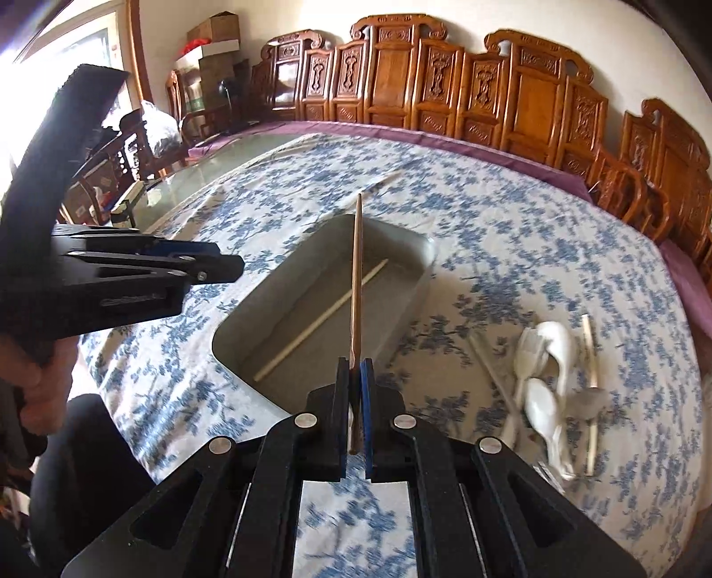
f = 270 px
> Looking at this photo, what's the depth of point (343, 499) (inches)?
Approx. 6.3 in
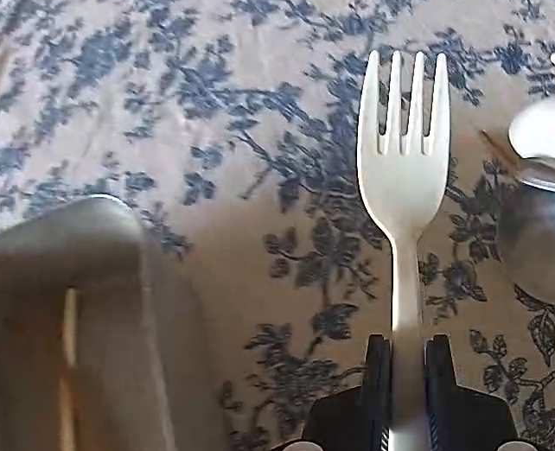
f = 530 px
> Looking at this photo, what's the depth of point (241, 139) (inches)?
Approx. 10.3 in
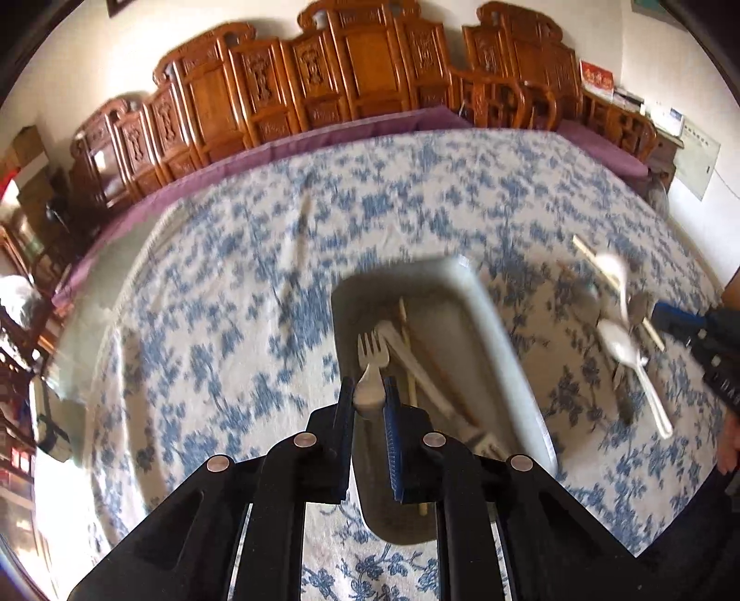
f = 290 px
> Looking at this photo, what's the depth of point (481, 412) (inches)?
Approx. 8.2 in
